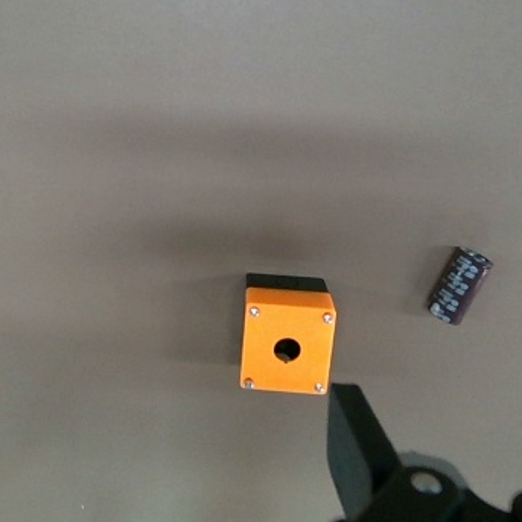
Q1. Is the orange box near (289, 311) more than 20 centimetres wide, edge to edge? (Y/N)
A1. N.

